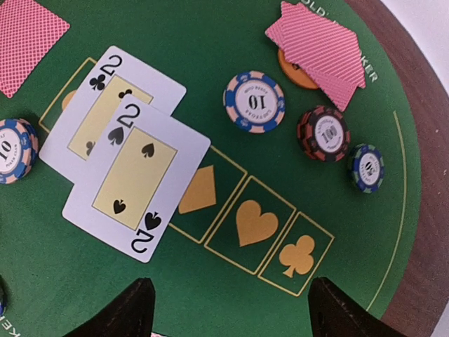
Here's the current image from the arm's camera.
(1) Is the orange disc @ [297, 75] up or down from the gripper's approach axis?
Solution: Up.
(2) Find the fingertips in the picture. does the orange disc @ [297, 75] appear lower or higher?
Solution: Higher.
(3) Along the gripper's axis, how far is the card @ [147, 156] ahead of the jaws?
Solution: About 6.6 cm.
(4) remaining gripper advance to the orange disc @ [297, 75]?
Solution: About 11.4 cm.
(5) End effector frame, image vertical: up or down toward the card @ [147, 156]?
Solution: Up.
